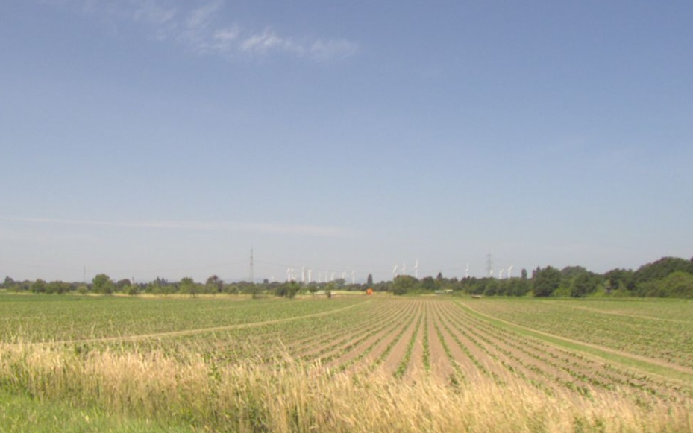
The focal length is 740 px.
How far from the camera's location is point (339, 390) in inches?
572

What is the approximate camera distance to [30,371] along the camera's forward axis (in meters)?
9.79

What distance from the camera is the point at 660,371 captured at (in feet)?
83.9

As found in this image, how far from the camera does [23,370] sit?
389 inches

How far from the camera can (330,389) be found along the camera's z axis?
14.7 meters
